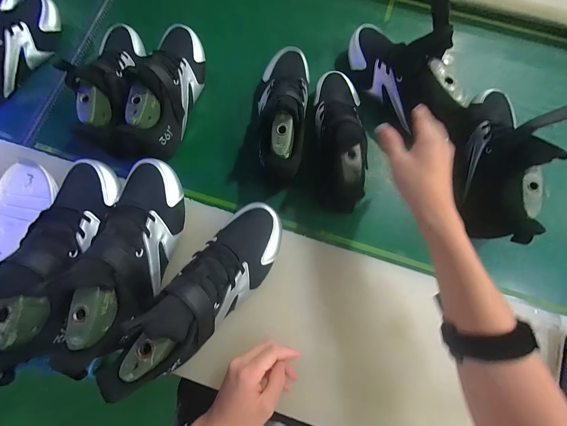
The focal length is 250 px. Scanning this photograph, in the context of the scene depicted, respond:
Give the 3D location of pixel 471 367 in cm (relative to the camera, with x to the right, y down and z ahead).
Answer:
(17.4, 14.3, 23.0)

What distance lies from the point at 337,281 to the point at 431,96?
1.079 ft

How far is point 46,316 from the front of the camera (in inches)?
11.80

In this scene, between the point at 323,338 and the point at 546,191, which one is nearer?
the point at 323,338

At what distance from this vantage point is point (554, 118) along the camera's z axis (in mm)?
337

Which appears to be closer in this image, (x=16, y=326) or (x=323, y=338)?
(x=16, y=326)

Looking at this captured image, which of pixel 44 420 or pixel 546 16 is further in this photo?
pixel 44 420

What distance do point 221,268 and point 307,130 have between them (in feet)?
0.895

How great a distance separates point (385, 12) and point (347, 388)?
0.708 meters

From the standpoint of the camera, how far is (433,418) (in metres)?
0.315

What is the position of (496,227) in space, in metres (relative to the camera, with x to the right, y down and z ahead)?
(0.325, 0.022, 0.378)

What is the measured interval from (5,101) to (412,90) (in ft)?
2.503

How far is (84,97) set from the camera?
38.0cm

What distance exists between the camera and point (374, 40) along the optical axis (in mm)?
446

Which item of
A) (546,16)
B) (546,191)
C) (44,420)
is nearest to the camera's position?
(546,191)

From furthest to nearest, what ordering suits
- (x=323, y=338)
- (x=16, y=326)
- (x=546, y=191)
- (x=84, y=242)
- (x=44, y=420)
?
1. (x=44, y=420)
2. (x=546, y=191)
3. (x=323, y=338)
4. (x=84, y=242)
5. (x=16, y=326)

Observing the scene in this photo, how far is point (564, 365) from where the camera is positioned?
332mm

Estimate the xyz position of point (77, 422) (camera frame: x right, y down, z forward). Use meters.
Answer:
(-0.936, 0.950, 1.125)

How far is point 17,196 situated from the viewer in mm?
373

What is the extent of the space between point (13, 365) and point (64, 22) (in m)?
0.633

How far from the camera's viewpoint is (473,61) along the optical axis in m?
0.516

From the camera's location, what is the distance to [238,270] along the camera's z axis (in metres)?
0.316

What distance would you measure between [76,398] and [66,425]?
10.5 cm
